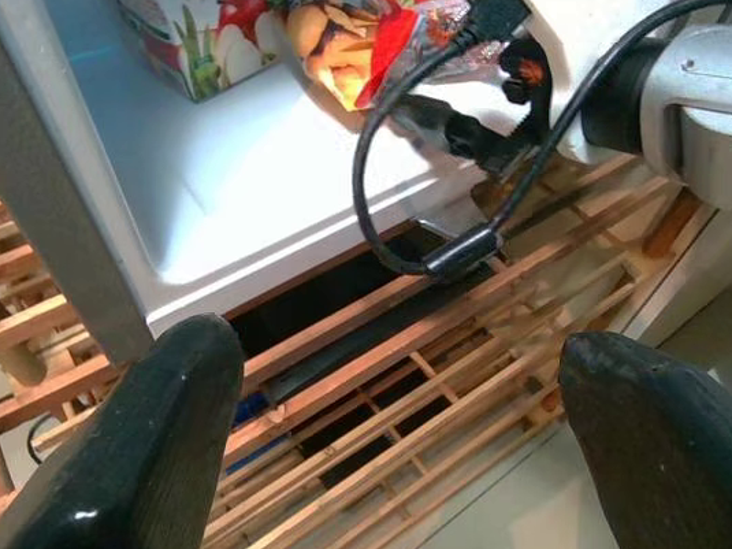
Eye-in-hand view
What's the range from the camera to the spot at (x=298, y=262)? 28.9 cm from the camera.
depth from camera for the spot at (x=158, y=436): Somewhere near 6.3 cm.
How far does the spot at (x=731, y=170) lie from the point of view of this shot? I'd say 19.4 cm.
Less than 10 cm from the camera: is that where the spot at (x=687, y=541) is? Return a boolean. True
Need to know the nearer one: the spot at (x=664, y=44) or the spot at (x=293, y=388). The spot at (x=664, y=44) is closer to the camera.
